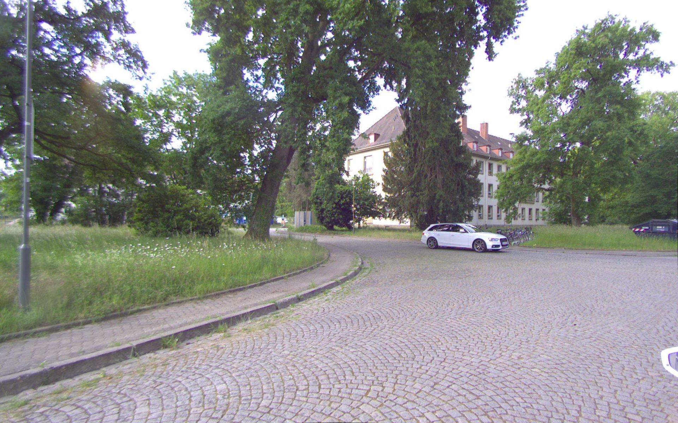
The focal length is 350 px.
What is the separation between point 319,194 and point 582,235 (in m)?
17.9

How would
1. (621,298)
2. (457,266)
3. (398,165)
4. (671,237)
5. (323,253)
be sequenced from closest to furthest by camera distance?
(621,298), (457,266), (323,253), (671,237), (398,165)

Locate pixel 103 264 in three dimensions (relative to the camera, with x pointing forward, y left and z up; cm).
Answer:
(651, 445, -90)

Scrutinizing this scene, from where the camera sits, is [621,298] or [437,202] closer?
[621,298]

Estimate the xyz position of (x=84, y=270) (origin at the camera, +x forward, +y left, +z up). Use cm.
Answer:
(605, 447, -94)

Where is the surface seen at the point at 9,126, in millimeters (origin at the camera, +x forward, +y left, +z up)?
(16639, 15878, 4046)

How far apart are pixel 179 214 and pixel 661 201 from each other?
53.6 meters

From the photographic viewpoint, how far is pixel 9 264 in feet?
18.6

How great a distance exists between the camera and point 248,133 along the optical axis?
19437 millimetres

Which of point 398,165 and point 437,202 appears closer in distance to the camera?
point 437,202

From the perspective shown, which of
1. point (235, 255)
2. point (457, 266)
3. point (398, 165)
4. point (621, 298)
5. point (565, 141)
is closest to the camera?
point (621, 298)

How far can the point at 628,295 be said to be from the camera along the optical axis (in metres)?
7.01

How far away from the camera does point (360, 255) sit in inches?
592

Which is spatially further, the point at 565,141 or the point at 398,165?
the point at 565,141

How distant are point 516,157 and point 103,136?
3959cm

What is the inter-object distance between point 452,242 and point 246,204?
11482mm

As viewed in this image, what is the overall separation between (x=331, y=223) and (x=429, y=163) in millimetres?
13706

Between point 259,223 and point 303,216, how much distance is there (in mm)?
32623

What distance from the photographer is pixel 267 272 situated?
8.83m

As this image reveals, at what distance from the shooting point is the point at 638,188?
145 ft

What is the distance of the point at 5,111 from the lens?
1679 cm

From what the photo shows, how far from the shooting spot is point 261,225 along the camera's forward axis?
1900 cm

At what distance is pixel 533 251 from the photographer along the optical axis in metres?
16.5
